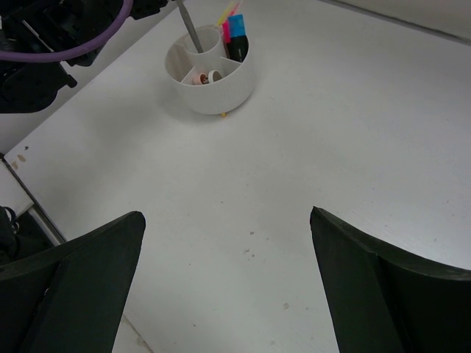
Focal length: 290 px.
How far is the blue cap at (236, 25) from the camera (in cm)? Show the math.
Actual size ≈ 3.3 cm
Endpoints: (235, 15), (238, 36)
Apparent size = sqrt((238 - 235)^2 + (36 - 15)^2) = 21 px
Distance from the camera = focal length * actual size / apparent size = 290 * 3.3 / 21 = 45.6 cm
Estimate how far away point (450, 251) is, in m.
0.362
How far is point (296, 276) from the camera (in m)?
0.387
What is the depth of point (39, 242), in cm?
47.0
